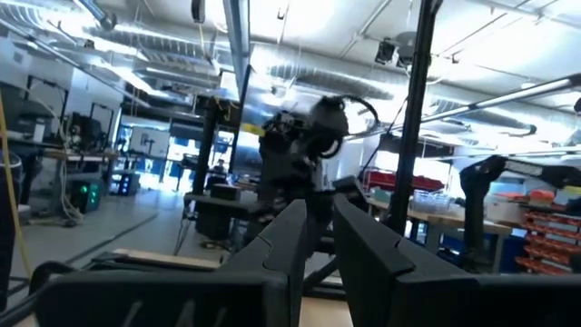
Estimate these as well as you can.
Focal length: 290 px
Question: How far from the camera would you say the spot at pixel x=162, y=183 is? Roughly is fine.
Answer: Estimated at 18 ft.

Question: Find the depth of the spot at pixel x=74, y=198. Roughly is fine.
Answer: The depth is 14 ft.

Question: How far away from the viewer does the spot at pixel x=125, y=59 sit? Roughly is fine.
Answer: The camera is 16 ft from the spot at pixel x=125, y=59.

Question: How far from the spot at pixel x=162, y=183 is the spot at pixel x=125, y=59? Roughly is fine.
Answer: ~7 ft

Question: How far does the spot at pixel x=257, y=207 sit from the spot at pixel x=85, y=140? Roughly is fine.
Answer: My estimate is 18 ft.

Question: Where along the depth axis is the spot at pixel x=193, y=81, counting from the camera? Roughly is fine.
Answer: Roughly 17 ft.

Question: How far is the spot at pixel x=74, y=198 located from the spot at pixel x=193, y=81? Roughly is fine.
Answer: Best guess: 9 ft.

